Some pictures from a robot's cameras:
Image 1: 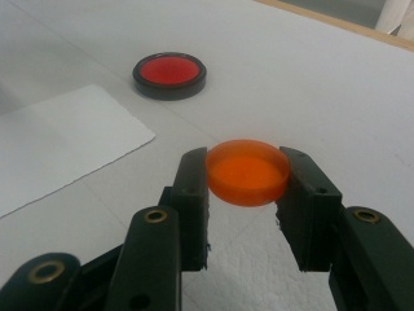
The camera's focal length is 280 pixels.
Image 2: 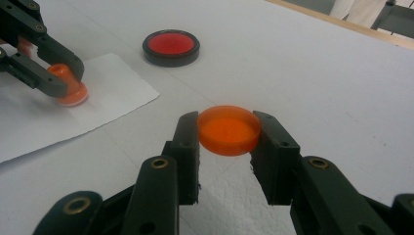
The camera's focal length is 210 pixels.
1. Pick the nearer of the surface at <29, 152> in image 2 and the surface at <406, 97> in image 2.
the surface at <29, 152> in image 2
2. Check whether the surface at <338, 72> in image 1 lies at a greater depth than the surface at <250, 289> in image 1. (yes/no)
yes
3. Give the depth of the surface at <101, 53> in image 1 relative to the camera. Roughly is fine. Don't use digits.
thirty-one centimetres
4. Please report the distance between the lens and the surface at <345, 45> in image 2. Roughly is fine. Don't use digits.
thirty centimetres
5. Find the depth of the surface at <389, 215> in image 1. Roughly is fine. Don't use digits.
seventeen centimetres
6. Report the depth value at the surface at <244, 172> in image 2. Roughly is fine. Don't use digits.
sixteen centimetres
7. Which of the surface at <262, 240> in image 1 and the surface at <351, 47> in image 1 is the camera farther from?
the surface at <351, 47> in image 1
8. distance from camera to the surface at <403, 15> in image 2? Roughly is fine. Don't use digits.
one hundred twenty-five centimetres
